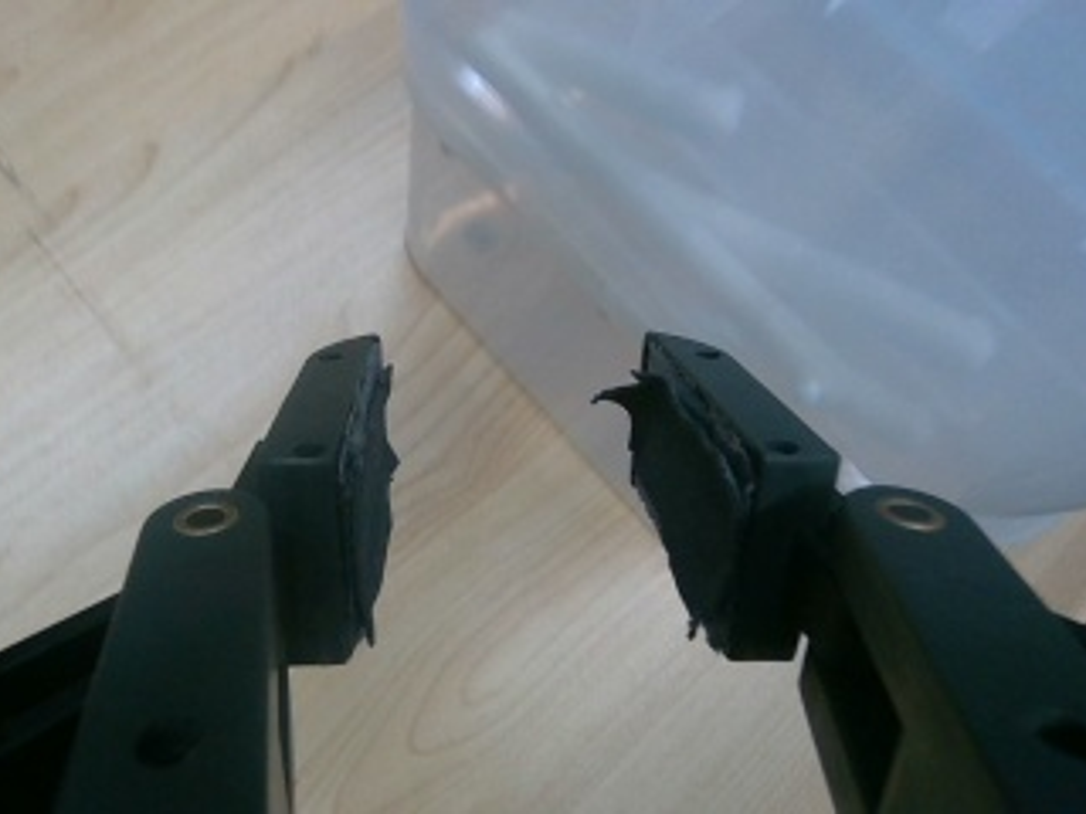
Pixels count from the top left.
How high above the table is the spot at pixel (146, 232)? 0 mm
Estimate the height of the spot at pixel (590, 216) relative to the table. 106 mm
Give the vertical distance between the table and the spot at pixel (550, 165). 106 mm
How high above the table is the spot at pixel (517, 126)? 105 mm
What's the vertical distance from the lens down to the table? 248 mm
